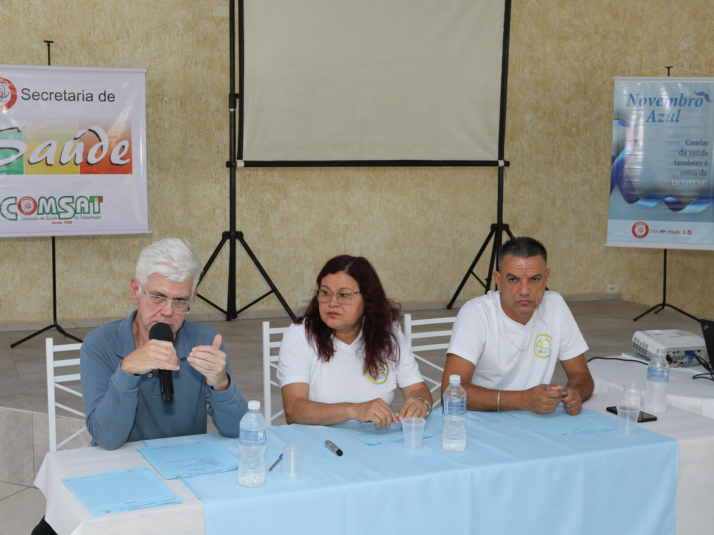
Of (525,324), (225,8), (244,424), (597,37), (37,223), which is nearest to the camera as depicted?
(244,424)

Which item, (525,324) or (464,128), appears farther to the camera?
(464,128)

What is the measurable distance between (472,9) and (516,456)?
191 inches

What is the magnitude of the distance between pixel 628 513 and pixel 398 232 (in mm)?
4311

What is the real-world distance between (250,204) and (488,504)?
419 cm

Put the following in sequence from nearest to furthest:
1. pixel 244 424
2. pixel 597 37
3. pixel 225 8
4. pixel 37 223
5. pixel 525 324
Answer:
pixel 244 424 → pixel 525 324 → pixel 37 223 → pixel 225 8 → pixel 597 37

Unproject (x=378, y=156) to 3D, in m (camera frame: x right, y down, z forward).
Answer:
(0.17, -0.88, 5.87)

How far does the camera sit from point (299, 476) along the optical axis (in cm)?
165

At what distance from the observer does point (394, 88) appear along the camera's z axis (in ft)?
19.1

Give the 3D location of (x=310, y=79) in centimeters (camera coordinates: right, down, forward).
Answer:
(-36, -142, 557)

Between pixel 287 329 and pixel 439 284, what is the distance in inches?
160

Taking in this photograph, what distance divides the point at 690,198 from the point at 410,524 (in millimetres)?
4874

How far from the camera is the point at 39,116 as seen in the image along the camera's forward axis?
14.8ft

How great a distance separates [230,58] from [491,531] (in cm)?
424

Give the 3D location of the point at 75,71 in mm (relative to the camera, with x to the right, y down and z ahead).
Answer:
(-1753, -1221, 4554)

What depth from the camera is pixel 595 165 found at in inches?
265

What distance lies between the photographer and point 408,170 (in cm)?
608

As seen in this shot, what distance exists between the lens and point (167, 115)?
537 cm

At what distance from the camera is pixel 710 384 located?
103 inches

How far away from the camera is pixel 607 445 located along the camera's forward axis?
1931 millimetres

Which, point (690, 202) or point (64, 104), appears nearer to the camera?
point (64, 104)

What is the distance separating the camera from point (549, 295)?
8.66 ft

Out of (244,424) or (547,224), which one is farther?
(547,224)
